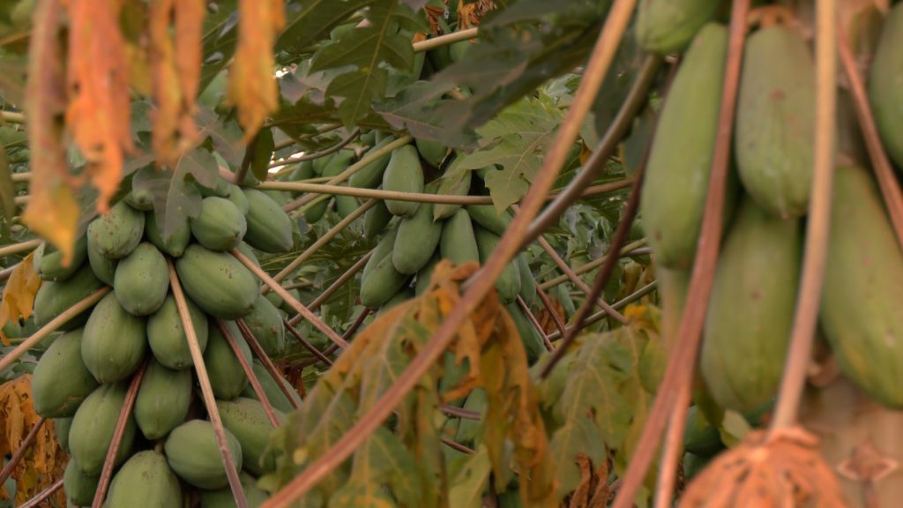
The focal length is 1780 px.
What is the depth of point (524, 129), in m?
3.63
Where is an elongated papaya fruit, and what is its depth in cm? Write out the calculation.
Pixel: (683, 152)
Endpoints: (662, 264), (709, 24)
Size in the image = sqrt((709 - 662)^2 + (264 - 24)^2) = 245 px
Actual size ≈ 28.0 cm
Distance from the camera = focal length * actual size / size in the image = 1780 * 28.0 / 245 = 203.4 cm
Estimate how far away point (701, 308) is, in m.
1.99
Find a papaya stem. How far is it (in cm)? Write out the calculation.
Pixel: (250, 374)
Endpoints: (219, 319), (278, 426)
Size in the image = sqrt((278 - 219)^2 + (426 - 319)^2) = 122 px
Actual size ≈ 23.3 cm
Distance from the camera = focal length * actual size / size in the image = 1780 * 23.3 / 122 = 340.0 cm
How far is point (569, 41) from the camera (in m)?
2.39
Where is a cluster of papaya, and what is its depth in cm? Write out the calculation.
Pixel: (161, 348)
Endpoints: (135, 505), (202, 188)
Size in the image = sqrt((202 - 135)^2 + (505 - 188)^2) = 324 px
Actual size ≈ 62.0 cm
Distance from the camera = focal length * actual size / size in the image = 1780 * 62.0 / 324 = 340.6 cm
